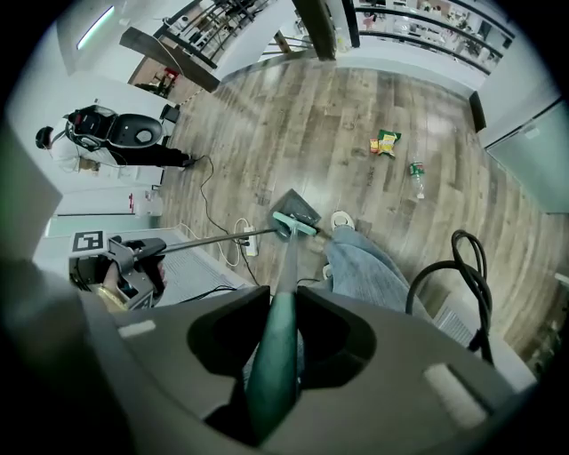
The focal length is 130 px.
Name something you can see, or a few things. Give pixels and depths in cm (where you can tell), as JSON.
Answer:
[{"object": "bottle", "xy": [415, 173]}, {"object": "dustpan", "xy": [301, 207], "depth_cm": 78.8}, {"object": "green broom handle", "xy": [274, 356]}, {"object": "wrapper", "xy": [384, 143], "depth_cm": 55.5}]

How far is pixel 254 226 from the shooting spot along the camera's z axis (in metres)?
0.943

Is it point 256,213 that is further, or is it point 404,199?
point 256,213

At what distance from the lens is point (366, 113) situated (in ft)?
1.915

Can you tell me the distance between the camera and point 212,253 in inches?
46.87

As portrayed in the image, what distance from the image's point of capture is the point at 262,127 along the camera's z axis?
0.888 meters

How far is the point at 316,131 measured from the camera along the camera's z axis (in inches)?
28.41

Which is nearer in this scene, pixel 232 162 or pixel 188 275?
pixel 188 275

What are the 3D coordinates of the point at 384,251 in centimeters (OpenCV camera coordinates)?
(51.7, 14.7, 60.0)

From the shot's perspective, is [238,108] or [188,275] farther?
[238,108]

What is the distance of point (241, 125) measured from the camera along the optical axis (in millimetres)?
980

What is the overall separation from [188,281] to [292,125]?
131.8 centimetres

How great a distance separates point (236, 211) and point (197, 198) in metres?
0.614

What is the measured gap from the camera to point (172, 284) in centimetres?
72.8

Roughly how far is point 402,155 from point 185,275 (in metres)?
1.609

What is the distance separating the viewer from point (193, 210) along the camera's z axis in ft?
4.293

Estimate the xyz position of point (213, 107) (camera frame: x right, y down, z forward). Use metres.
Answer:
(-0.829, -1.352, 1.174)

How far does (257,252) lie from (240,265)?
23.6 cm
